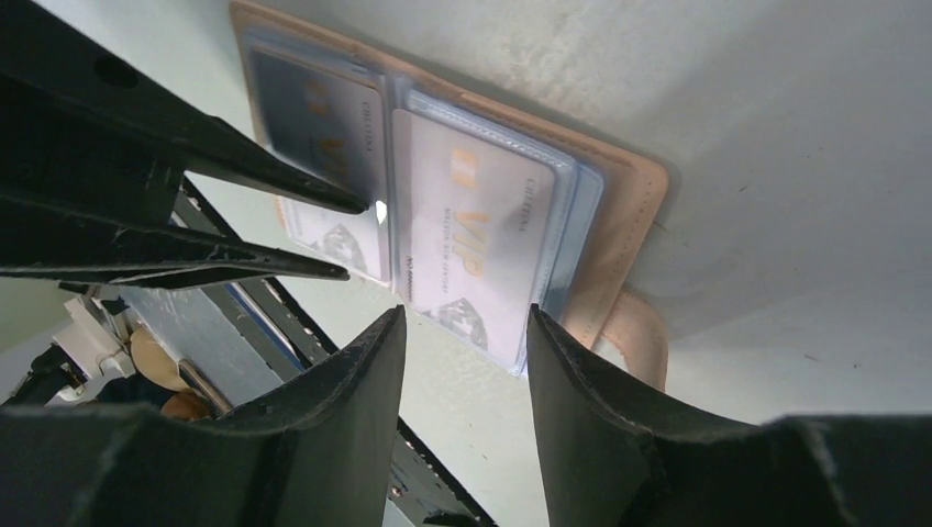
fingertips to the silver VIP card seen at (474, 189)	0.040 metres.
